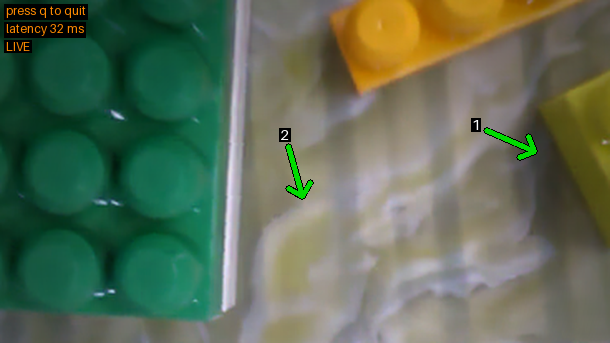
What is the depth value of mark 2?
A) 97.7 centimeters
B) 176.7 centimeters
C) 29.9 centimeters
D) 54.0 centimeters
C)
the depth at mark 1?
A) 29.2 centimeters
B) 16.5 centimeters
A)
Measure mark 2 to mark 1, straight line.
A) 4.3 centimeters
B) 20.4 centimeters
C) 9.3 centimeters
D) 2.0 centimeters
C)
